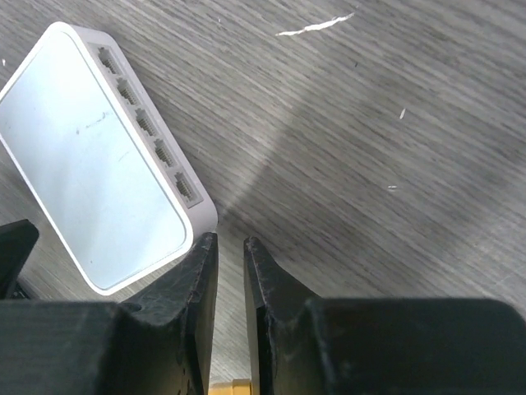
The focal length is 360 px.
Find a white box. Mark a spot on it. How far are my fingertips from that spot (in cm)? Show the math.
Where the fingertips would meet: at (229, 245), depth ~ 14.9 cm
White box: at (82, 131), depth ~ 14.2 cm
Ahead = object depth - fingertip depth = 14.2 - 14.9 = -0.7 cm
Right of the fingertips ~ -5.9 cm
Down from the fingertips ~ -4.6 cm
Distance = sqrt(ahead**2 + right**2 + down**2) = sqrt((-0.7)**2 + (-5.9)**2 + (-4.6)**2) = 7.5 cm
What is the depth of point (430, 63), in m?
0.110
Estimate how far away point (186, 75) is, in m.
0.143
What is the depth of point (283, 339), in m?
0.048
